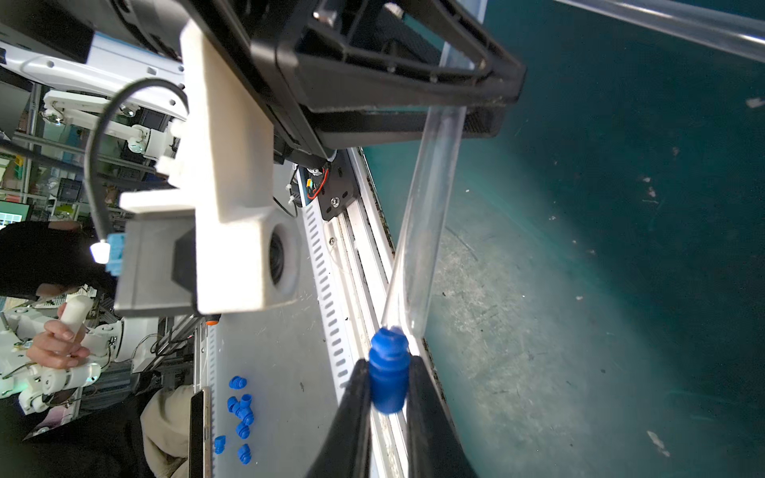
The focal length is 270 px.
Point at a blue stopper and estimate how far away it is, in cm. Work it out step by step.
Position in the image: (389, 354)
Edge pixels: (369, 370), (408, 370)
Size in pixels = 408 − 369 = 39 px
True size ≈ 1.2 cm
Distance from the camera = focal length × true size / size in pixels = 270 × 1.2 / 39 = 8.3 cm
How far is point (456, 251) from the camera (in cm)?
25.1
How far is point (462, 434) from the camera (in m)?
0.22
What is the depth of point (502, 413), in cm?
20.5
